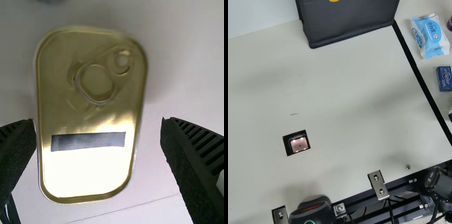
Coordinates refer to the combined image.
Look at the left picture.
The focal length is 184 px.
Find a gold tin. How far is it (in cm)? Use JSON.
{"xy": [90, 112], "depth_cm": 12.9}
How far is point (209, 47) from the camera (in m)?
0.15
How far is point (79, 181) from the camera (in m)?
0.16
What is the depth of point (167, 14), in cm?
13.6
